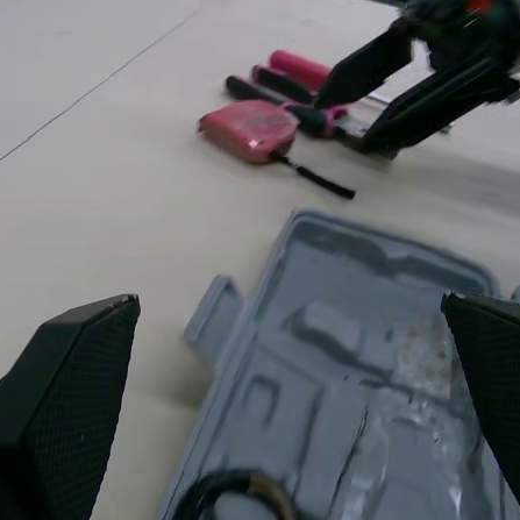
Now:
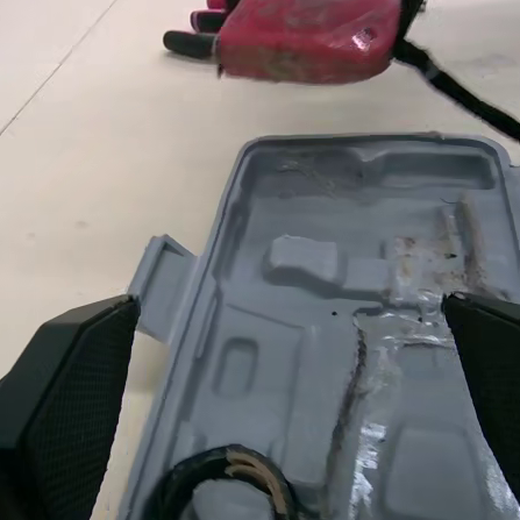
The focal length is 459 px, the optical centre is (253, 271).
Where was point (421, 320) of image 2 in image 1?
[411, 402]
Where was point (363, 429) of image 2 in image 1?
[353, 480]
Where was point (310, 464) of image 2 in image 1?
[318, 499]
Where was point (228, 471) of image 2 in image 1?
[250, 490]
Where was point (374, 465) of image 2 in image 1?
[359, 510]
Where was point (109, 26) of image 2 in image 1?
[171, 43]
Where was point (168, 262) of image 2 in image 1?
[224, 299]
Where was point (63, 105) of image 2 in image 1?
[120, 108]
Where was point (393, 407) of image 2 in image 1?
[382, 467]
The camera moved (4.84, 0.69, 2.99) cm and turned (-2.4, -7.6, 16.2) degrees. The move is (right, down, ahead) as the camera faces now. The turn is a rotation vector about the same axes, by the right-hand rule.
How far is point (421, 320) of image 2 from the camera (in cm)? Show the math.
Match in image 1: (411, 402)
Lens distortion: small
With the camera's turn undone = (411, 402) rotated by (2.4, 7.6, -16.2) degrees = (510, 329)
Shift in x = 510 - 421 = 89 px
Pixels from centre = 510 - 253 = 257 px
Depth = (focal length * move right - pixels from centre * move ahead) / shift = (459 * 4.84 - 257 * 2.99) / 89 = (2221.56 - 768.43) / 89 = 1453.13 / 89 = 16.3 cm
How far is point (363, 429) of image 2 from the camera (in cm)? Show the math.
Match in image 1: (353, 480)
Lens distortion: small
With the camera's turn undone = (353, 480) rotated by (2.4, 7.6, -16.2) degrees = (470, 421)
Shift in x = 470 - 363 = 107 px
Pixels from centre = 470 - 253 = 217 px
Depth = (focal length * move right - pixels from centre * move ahead) / shift = (459 * 4.84 - 217 * 2.99) / 107 = (2221.56 - 648.83) / 107 = 1572.73 / 107 = 14.7 cm
